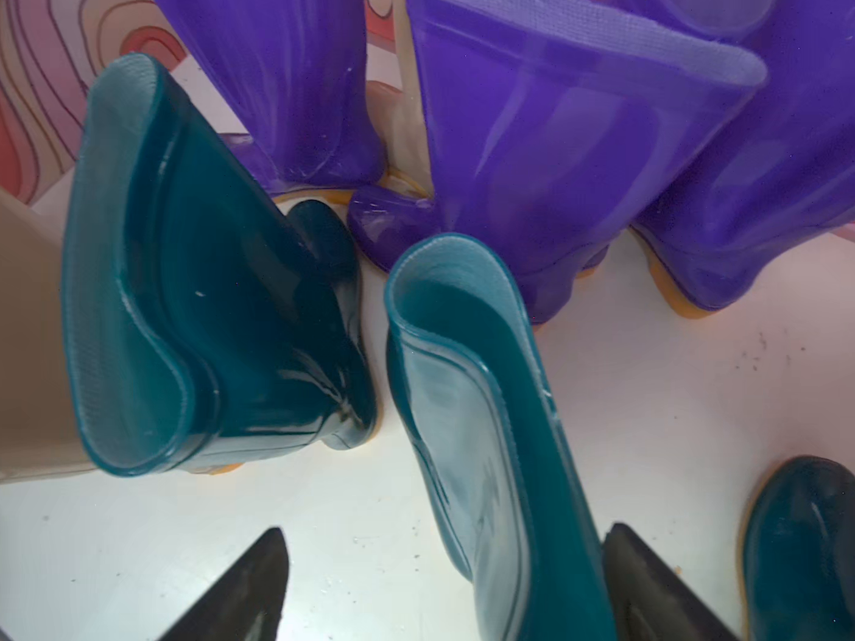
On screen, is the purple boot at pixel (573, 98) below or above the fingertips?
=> above
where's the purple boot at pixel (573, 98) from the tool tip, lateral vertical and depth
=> right by 6 centimeters / up by 9 centimeters / forward by 17 centimeters
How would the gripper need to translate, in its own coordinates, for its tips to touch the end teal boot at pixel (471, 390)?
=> right by 1 centimeter / up by 0 centimeters / forward by 6 centimeters
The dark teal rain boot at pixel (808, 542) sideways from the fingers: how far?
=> right by 26 centimeters
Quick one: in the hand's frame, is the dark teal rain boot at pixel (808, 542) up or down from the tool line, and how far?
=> down by 19 centimeters
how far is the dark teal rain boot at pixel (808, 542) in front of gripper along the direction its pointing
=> around 14 centimeters
